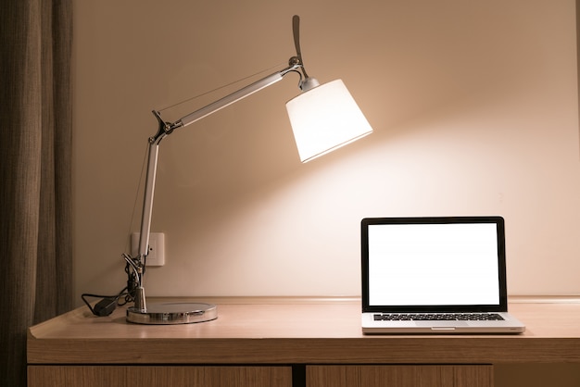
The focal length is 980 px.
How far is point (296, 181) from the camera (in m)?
2.488
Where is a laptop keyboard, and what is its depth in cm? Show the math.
Position in the image: (437, 317)
Edges: (374, 317), (502, 318)
Size in pixels = √((502 - 374)² + (318 - 317)²) = 128 px
True size ≈ 27.7 cm
Distance from the camera = focal length × true size / size in pixels = 980 × 27.7 / 128 = 212.1 cm
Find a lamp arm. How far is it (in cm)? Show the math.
Position in the image: (154, 162)
Edges: (135, 306), (293, 56)
Size in pixels = √((293 - 135)² + (306 - 56)²) = 296 px
True size ≈ 67.8 cm
Distance from the camera = focal length × true size / size in pixels = 980 × 67.8 / 296 = 224.5 cm
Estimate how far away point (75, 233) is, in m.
2.521
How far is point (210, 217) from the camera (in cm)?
250.3
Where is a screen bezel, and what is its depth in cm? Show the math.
Position in the image: (435, 306)
Edges: (362, 260), (505, 268)
Size in pixels = √((505 - 362)² + (268 - 260)²) = 143 px
True size ≈ 32.3 cm
Distance from the camera = focal length × true size / size in pixels = 980 × 32.3 / 143 = 221.4 cm
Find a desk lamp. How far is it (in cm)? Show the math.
Position in the image: (312, 140)
Edges: (129, 320), (332, 81)
Size in pixels = √((332 - 129)² + (320 - 81)²) = 314 px
True size ≈ 71.2 cm
Distance from the camera = focal length × true size / size in pixels = 980 × 71.2 / 314 = 222.2 cm
